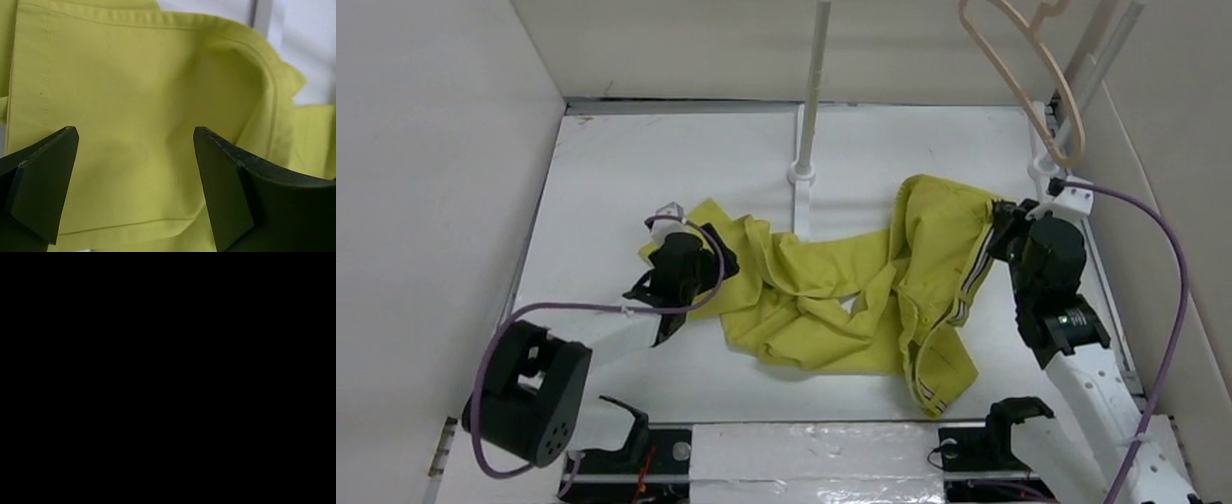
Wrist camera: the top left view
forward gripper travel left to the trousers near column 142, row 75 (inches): 2.4
